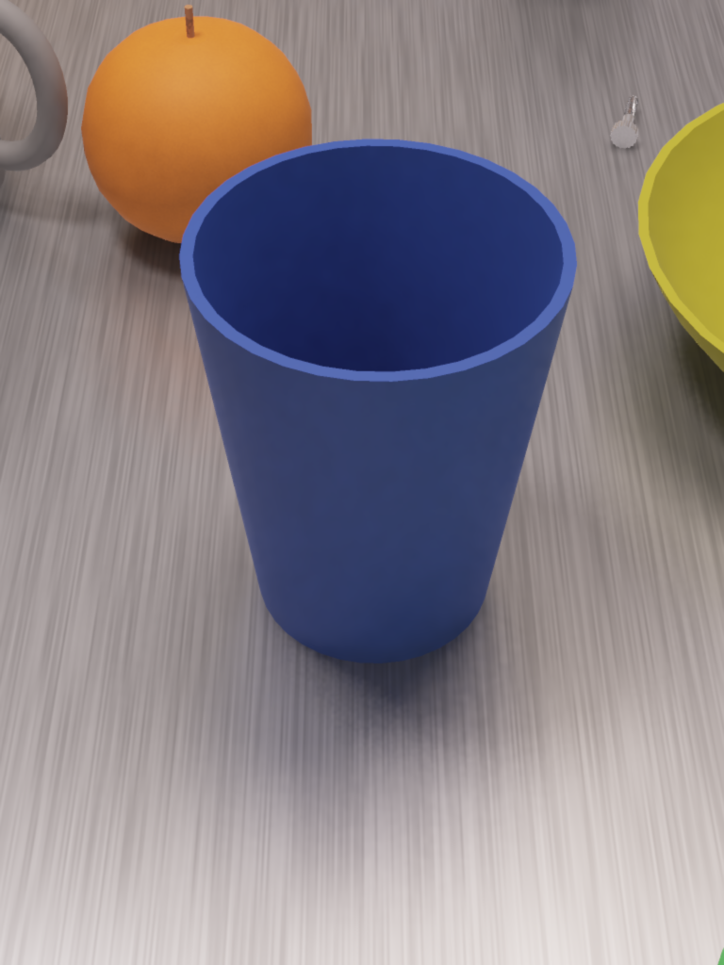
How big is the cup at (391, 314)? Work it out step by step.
Physical span ≈ 12.9 cm
Opposite edges: (348, 141), (469, 624)
Apparent span = √((469 − 348)² + (624 − 141)²) = 498 px
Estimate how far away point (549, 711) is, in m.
0.414
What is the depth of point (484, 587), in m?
0.428
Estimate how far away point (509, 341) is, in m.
0.347
